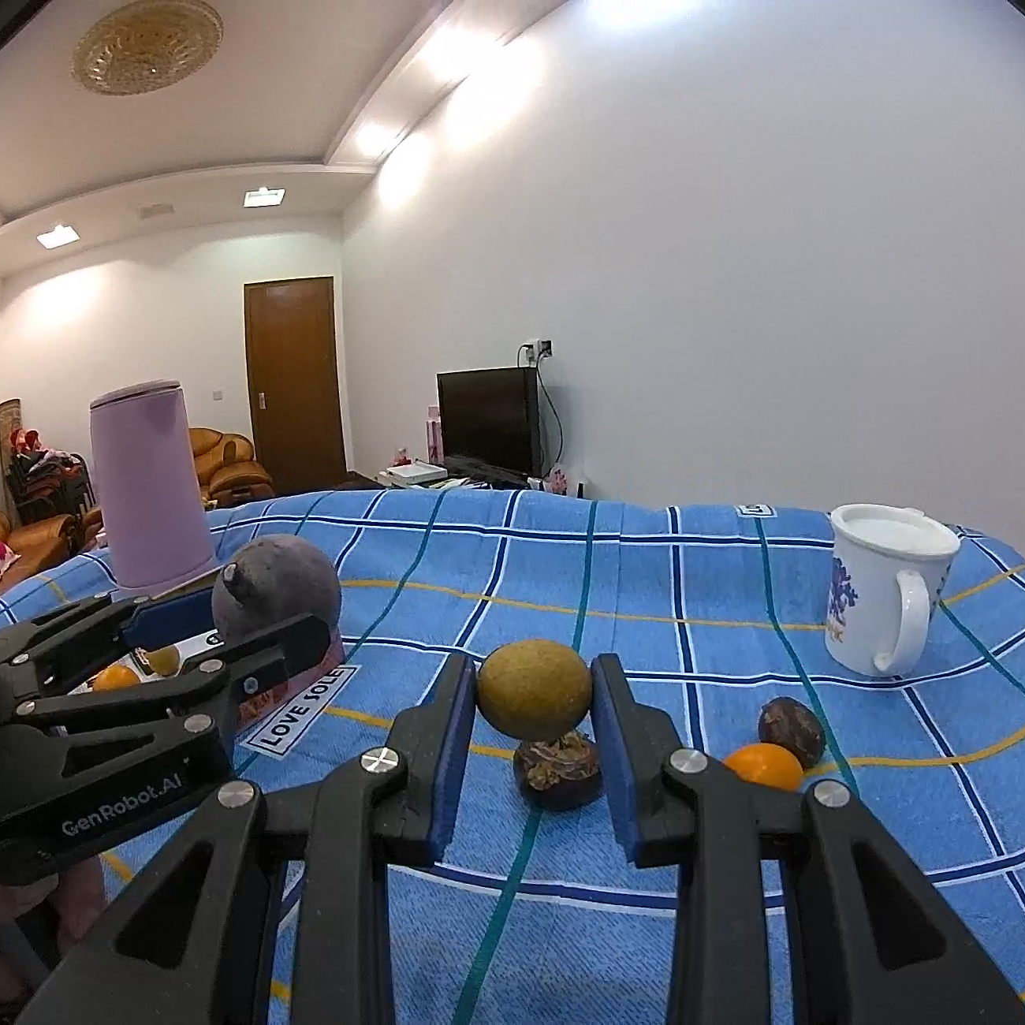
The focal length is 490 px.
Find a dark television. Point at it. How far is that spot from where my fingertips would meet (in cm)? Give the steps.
Where the fingertips would meet: at (533, 677), depth: about 12.9 cm
Dark television: at (490, 411), depth: about 204.0 cm
Ahead = object depth - fingertip depth = 204.0 - 12.9 = 191.1 cm
Right of the fingertips: about -17.0 cm
Down from the fingertips: about -60.9 cm
Distance = sqrt(ahead^2 + right^2 + down^2) = sqrt(191.1^2 + (-17.0)^2 + (-60.9)^2) = 201.3 cm
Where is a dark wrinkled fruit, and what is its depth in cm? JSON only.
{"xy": [788, 724], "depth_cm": 19.8}
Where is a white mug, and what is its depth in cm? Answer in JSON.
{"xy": [892, 557], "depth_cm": 22.7}
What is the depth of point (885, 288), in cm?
80.6
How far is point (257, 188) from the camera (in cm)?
265.1
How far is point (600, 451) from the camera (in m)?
1.753
